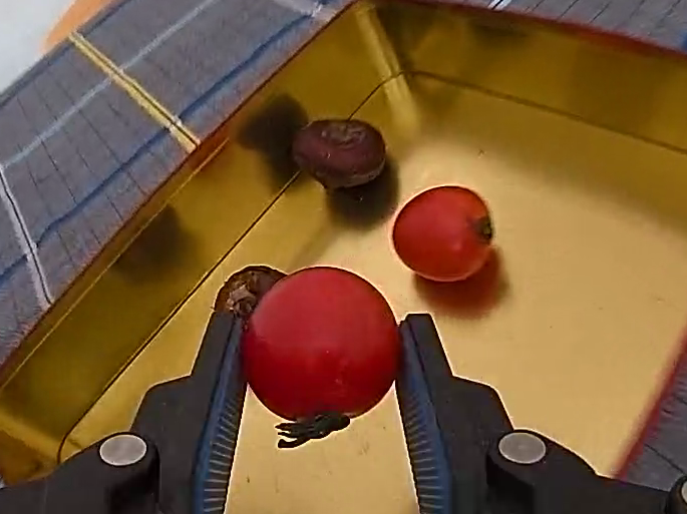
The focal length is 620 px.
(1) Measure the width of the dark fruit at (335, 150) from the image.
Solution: 3.6cm
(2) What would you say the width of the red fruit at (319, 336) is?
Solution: 2.8cm
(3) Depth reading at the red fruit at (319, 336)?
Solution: 10.3cm
